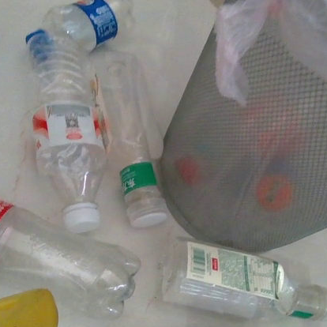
For the jaws to point directly at the blue-banded bottle at pixel (x=87, y=19), the camera frame direction is up.
Relative to the fingertips, the closer of the green-label bottle at pixel (x=133, y=151) and the white-and-green-label bottle at pixel (x=233, y=276) is the white-and-green-label bottle.
The fingertips lie closer to one of the white-capped bottle at pixel (x=67, y=154) and the Coca-Cola bottle at pixel (x=20, y=249): the Coca-Cola bottle.
The lateral shift required before the jaws line up with the blue-banded bottle at pixel (x=87, y=19) is 14.3 cm left.
